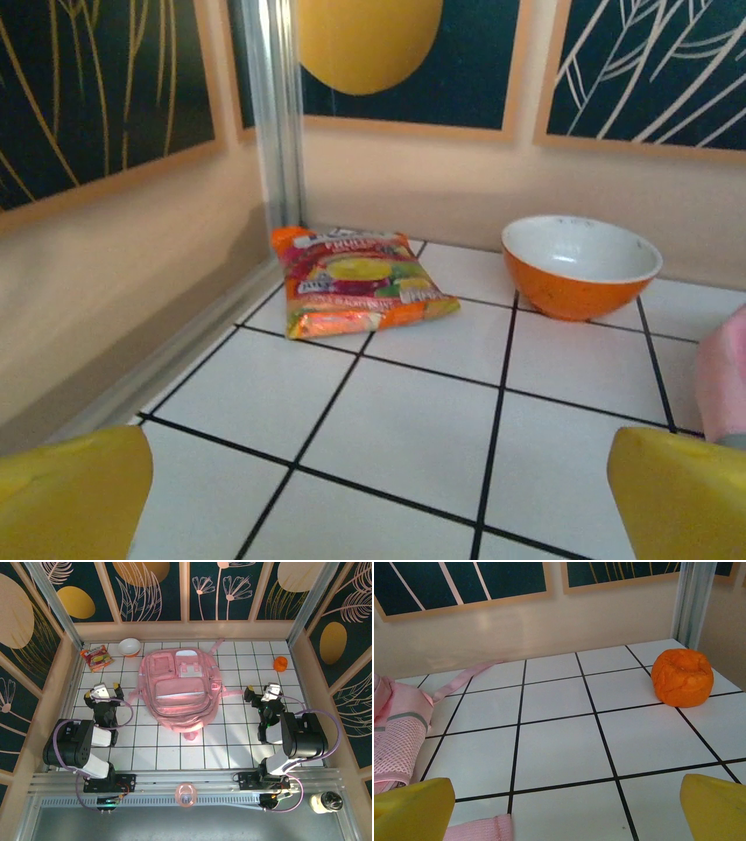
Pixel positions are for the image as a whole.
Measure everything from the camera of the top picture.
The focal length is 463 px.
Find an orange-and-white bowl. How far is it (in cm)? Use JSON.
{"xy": [579, 266], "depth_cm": 38.8}
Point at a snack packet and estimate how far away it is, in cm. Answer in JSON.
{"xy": [355, 281], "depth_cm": 35.7}
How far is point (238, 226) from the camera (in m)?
0.479
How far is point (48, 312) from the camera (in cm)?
29.4
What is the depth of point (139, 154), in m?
0.352
